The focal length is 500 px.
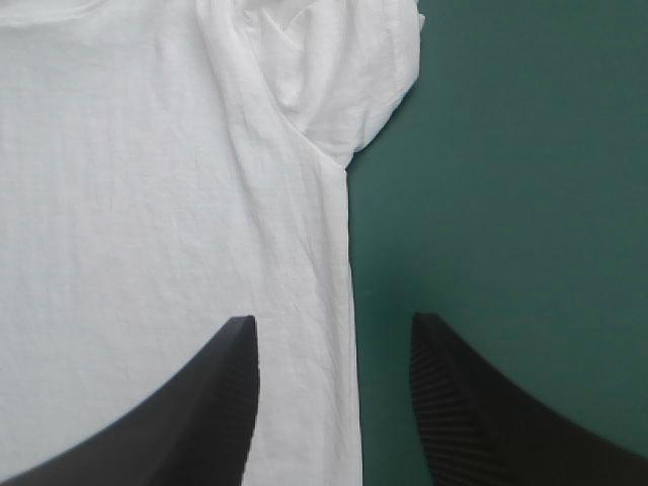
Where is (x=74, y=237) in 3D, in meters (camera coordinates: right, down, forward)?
(-0.168, 0.012, 0.340)

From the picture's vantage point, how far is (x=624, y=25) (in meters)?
0.314

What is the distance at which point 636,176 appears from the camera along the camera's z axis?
0.993ft

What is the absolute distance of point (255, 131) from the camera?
328 mm

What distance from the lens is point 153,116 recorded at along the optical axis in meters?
0.344

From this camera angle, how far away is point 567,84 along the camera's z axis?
31.4cm

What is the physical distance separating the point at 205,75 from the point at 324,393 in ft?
0.734

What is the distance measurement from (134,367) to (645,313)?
0.313 metres

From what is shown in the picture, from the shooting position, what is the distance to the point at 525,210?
309mm

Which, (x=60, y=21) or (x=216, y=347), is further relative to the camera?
(x=60, y=21)

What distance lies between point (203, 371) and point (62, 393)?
292 mm

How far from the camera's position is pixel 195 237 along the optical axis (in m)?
0.329

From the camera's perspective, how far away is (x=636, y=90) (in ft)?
1.012

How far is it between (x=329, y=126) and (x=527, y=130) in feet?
0.405

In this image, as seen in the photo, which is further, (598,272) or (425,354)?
(598,272)

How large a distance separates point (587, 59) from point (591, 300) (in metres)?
0.149

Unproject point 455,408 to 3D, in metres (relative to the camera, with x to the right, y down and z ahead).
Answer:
(0.022, 0.032, 0.086)

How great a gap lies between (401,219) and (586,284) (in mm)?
115

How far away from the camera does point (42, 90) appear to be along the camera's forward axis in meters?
0.357

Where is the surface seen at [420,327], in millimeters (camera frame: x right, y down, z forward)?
(21, 24, 109)

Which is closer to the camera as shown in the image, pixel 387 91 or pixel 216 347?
pixel 216 347
